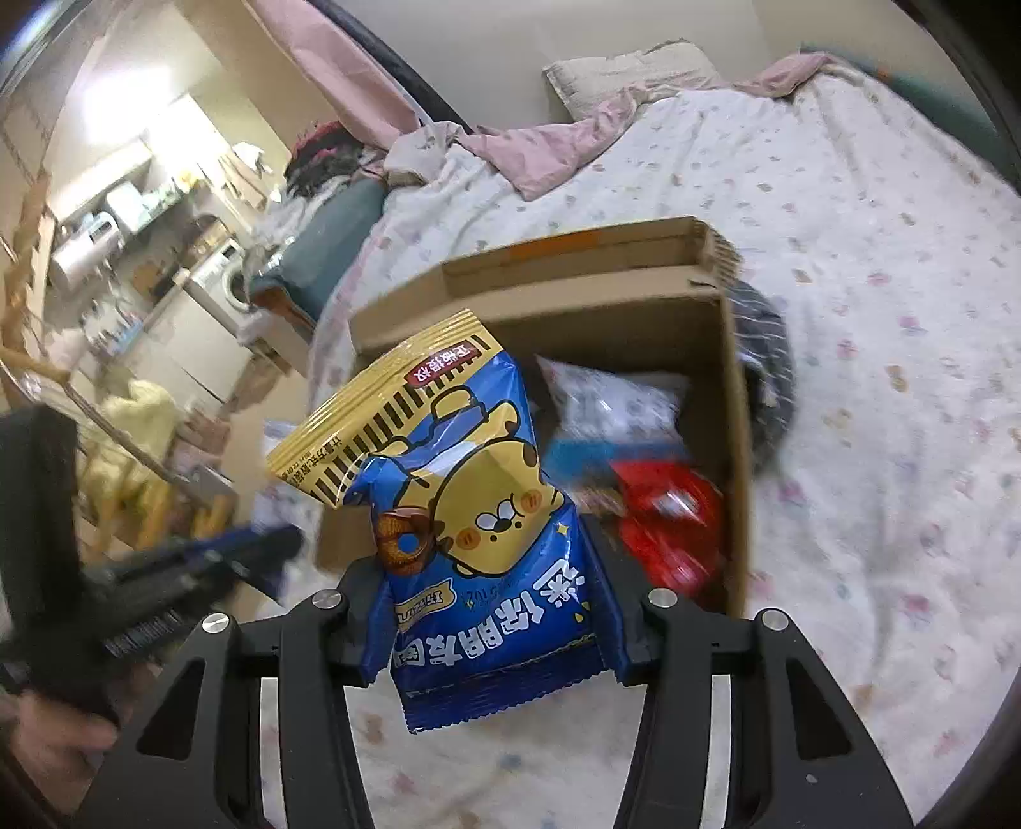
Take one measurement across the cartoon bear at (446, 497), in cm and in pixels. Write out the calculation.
True size ≈ 4.2 cm
Edges: (391, 527), (535, 449)
Apparent size = sqrt((535 - 391)^2 + (527 - 449)^2) = 164 px
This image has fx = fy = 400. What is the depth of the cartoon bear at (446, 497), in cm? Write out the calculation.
Distance from the camera = focal length * true size / apparent size = 400 * 4.2 / 164 = 10.2 cm
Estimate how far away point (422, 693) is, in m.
0.09
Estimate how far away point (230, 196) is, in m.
2.05
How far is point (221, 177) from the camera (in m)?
1.93
